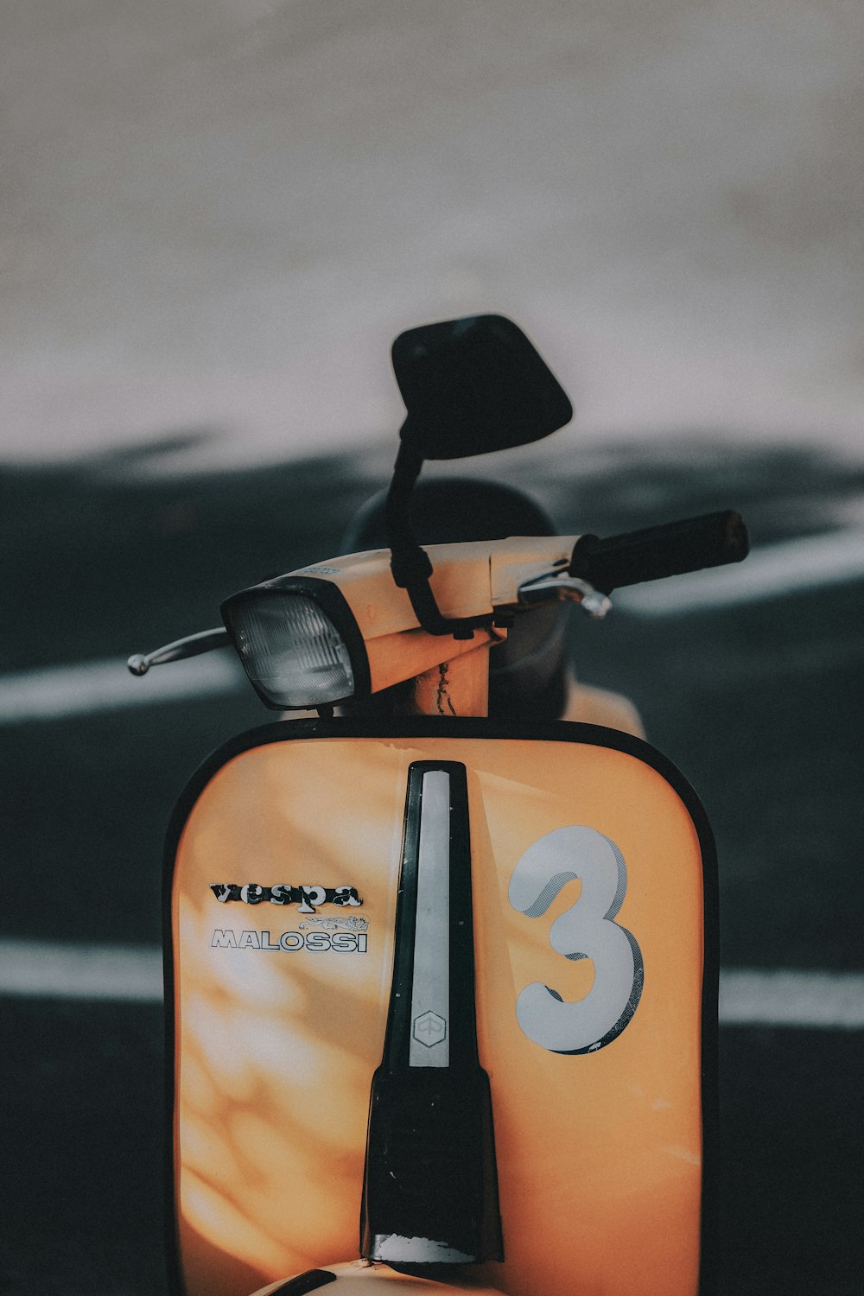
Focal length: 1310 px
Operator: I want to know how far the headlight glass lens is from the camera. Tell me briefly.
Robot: 95.3 centimetres from the camera.
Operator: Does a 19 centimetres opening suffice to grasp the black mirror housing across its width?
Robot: yes
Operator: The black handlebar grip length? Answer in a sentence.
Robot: It comes to about 12.6 centimetres.
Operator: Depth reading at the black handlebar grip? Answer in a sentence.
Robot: It's about 91.5 centimetres away.
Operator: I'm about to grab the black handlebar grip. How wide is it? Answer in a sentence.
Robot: I'd estimate 3.5 centimetres.
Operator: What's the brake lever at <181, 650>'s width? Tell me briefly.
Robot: Looks like 1.7 centimetres.
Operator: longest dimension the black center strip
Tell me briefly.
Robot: About 36.7 centimetres.
